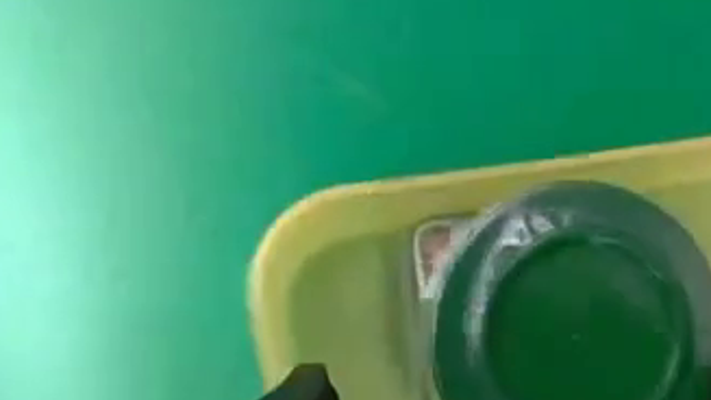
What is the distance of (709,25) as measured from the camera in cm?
22.4

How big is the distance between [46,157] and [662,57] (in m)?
0.180

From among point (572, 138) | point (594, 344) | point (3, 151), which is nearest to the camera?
point (594, 344)

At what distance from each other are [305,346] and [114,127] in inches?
2.94

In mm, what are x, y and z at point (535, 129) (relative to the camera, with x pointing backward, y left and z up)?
(-210, -55, 21)

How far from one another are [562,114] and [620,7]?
4.1 cm

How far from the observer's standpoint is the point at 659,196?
209mm

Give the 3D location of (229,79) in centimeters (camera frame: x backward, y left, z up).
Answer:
(-19.9, 3.3, 3.2)

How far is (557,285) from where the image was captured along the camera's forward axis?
9.4 centimetres

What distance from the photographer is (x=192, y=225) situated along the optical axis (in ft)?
0.631

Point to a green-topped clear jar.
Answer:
(577, 333)

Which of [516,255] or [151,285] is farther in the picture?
[151,285]

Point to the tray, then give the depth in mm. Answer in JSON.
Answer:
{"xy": [342, 253], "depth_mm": 198}

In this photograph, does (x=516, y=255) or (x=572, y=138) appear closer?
(x=516, y=255)

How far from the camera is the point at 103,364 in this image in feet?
0.606

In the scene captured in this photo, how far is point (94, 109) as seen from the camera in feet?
0.631

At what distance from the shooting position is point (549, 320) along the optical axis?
0.094 meters

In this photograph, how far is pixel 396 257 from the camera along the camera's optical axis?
0.200m

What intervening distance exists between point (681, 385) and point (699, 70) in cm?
16.1
